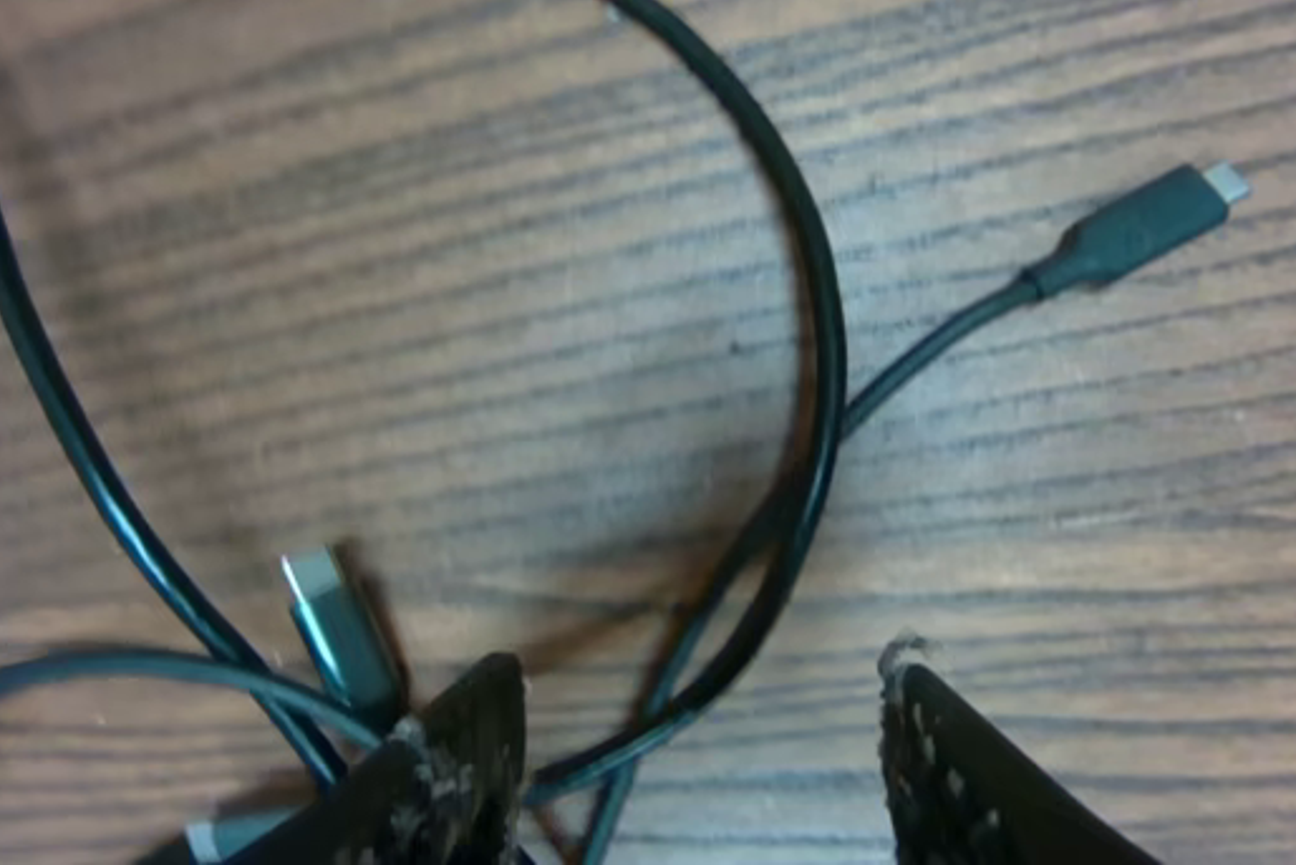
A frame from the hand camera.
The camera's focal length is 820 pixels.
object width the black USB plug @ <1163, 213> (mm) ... 12
